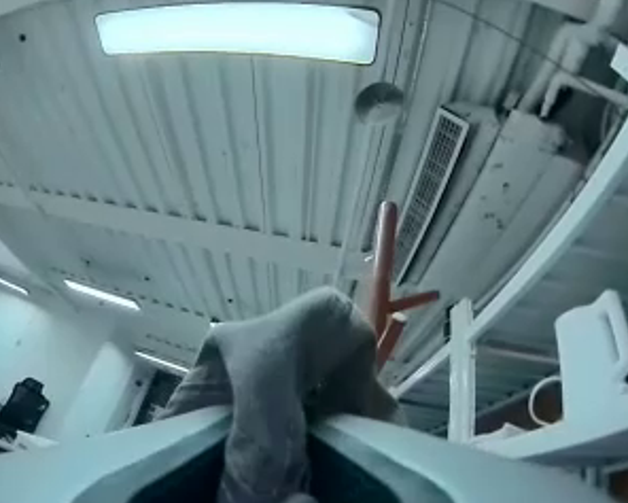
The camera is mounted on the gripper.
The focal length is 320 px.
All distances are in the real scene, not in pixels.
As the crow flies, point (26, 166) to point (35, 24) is 1.75 meters.
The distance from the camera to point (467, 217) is 1.61 meters.
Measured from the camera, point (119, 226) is 2.62 meters away.
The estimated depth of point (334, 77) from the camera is 1.50 meters.
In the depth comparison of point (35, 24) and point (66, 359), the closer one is point (35, 24).
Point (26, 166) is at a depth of 2.48 meters.
